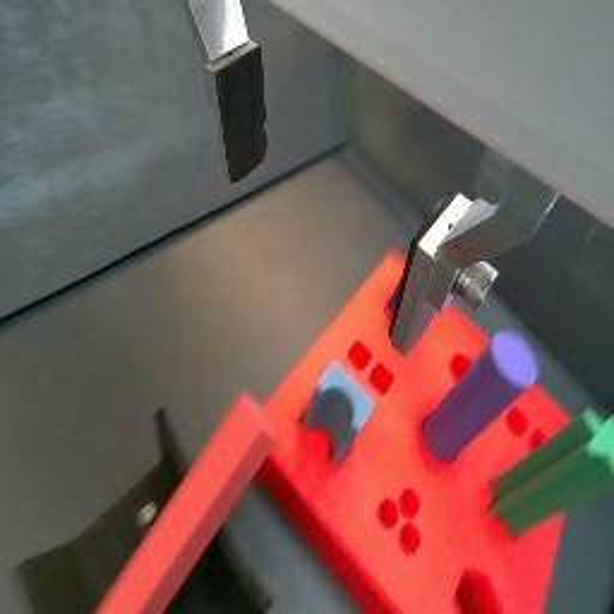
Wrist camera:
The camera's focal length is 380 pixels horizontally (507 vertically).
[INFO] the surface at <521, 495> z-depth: 0.274 m
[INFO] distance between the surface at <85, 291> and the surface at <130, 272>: 0.045 m
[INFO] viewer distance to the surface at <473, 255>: 0.105 m
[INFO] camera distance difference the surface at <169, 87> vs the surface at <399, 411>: 0.087 m
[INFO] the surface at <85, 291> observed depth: 0.368 m
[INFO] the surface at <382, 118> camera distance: 0.540 m
